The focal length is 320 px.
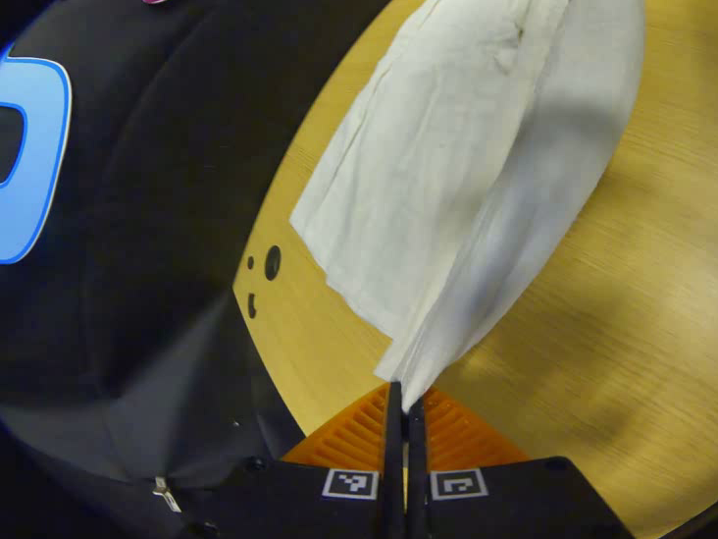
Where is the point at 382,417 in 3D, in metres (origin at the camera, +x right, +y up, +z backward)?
(0.007, -0.065, -0.108)

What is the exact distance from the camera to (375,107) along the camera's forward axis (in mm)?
321

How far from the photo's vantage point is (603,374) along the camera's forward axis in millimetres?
130

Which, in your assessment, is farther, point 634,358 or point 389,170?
point 389,170

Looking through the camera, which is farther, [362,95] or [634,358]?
[362,95]

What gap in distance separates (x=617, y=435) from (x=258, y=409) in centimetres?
65.3

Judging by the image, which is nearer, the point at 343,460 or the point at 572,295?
the point at 343,460

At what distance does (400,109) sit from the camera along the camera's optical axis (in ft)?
0.937

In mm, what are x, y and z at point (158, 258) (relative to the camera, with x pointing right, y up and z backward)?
(-328, 13, -435)

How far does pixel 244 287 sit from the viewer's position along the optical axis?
0.544m

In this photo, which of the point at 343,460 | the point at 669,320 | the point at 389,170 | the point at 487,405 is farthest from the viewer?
the point at 389,170

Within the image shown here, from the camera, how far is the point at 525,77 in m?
0.176

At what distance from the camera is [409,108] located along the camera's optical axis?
276 millimetres

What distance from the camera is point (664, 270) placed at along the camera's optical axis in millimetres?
111

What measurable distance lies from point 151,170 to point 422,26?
1.386 feet

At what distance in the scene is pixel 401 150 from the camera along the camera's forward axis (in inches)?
10.91

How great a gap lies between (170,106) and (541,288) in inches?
18.29

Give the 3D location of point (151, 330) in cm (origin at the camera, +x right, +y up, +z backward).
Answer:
(-38.6, -13.1, -47.8)

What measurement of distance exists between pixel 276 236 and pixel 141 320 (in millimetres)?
309

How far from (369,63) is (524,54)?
0.270 m

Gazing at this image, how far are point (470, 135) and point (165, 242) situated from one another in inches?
18.04

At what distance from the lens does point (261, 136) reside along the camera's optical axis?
44.5cm

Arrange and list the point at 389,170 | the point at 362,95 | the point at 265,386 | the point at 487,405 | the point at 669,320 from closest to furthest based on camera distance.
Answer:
1. the point at 669,320
2. the point at 487,405
3. the point at 389,170
4. the point at 362,95
5. the point at 265,386
